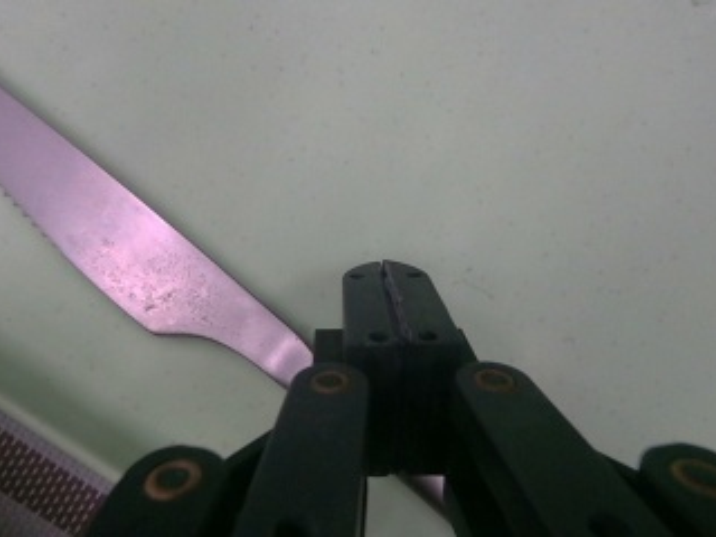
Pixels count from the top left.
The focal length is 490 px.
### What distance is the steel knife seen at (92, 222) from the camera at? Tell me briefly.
The distance from the camera to the steel knife seen at (92, 222) is 11.1 centimetres.

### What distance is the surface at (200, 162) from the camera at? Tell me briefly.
The distance from the camera to the surface at (200, 162) is 11.4 centimetres.

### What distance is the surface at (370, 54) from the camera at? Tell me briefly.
The distance from the camera to the surface at (370, 54) is 11.9 centimetres.

